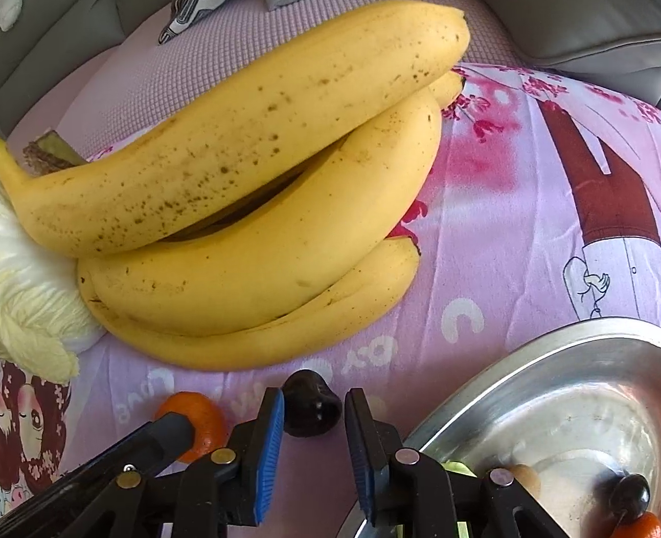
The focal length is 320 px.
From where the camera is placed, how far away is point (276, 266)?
3.93 inches

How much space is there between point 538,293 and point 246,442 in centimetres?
14.2

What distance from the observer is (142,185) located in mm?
78

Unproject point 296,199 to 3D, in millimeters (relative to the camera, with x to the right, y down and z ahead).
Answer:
(-11, -23, 101)

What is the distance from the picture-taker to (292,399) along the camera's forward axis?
12.1cm

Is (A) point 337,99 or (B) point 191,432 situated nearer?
(A) point 337,99

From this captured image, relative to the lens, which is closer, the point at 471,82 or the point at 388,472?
the point at 388,472

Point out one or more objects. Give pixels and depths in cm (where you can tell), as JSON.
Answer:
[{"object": "metal bowl", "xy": [561, 363], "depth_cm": 9.6}, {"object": "dark round fruit", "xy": [633, 494]}, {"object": "dark plum-like fruit", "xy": [309, 404], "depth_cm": 11.9}, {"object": "pink printed cloth", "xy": [510, 240], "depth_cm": 14.1}]

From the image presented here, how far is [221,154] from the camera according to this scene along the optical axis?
3.05 inches

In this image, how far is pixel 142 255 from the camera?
10.5 cm

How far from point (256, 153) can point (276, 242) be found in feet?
0.100

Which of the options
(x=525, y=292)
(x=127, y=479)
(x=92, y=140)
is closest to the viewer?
(x=127, y=479)

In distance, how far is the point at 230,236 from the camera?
104 millimetres

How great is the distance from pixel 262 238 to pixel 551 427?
0.493 feet

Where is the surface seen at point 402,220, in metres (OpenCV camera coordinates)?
(0.037, -0.025, 0.157)

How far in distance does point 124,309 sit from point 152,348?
0.036 meters

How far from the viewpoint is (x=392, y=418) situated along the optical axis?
4.84 inches

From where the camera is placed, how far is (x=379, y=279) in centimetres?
13.0
